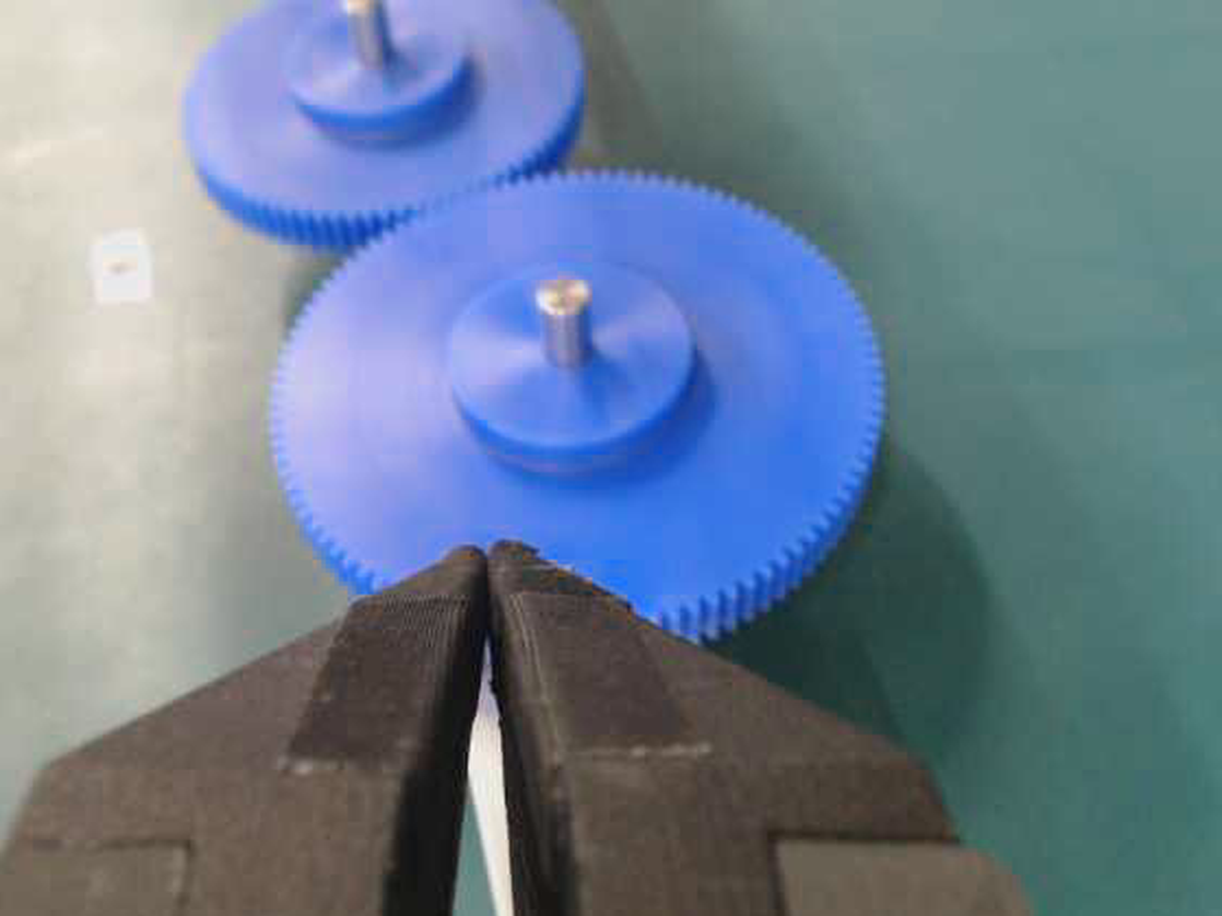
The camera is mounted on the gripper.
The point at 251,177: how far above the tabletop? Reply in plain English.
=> It's 5.3 cm up.
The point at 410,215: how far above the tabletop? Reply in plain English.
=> It's 4.9 cm up.
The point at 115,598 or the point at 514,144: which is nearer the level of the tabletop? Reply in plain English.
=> The point at 115,598 is lower.
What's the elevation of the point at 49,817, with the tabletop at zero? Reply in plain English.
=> Its height is 25.0 cm.
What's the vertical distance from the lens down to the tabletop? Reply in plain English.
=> It's 31.1 cm up.
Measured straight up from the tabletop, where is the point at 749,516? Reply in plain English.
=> Its height is 5.1 cm.
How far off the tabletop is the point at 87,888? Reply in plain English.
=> It's 25.2 cm up.
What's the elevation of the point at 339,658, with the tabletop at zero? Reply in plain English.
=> It's 23.0 cm up.
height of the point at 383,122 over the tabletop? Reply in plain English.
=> Its height is 5.8 cm.
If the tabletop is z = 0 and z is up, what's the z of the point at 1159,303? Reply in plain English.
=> Its height is 0.0 cm.
